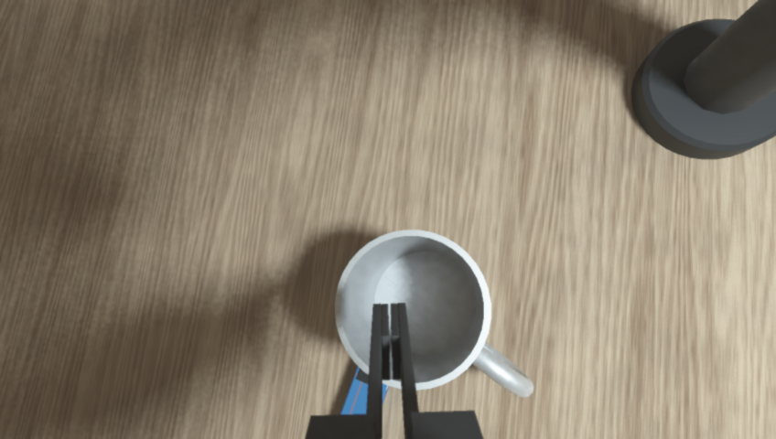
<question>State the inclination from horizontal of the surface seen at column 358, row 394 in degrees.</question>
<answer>0</answer>
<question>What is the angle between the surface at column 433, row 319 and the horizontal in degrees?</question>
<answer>0</answer>
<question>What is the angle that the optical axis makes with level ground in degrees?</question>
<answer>76</answer>
